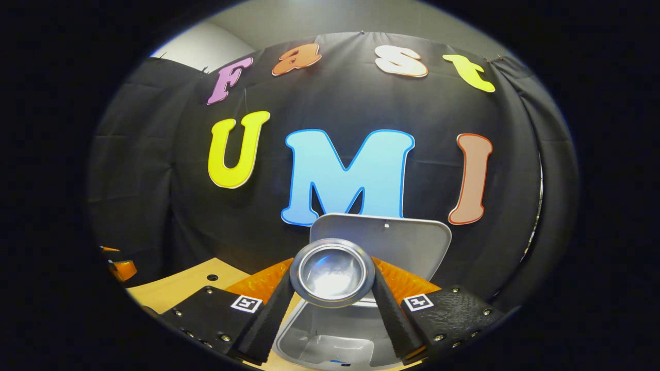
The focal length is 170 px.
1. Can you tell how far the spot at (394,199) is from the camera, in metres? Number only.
0.365
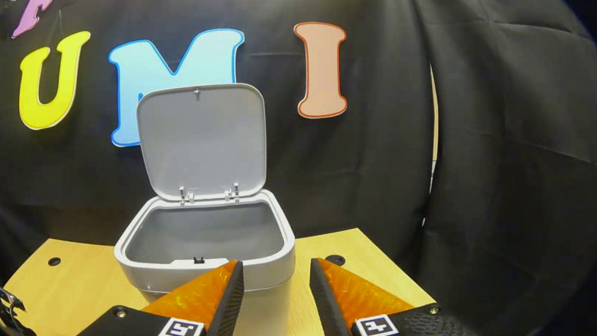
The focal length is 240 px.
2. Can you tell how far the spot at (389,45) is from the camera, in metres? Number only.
0.560
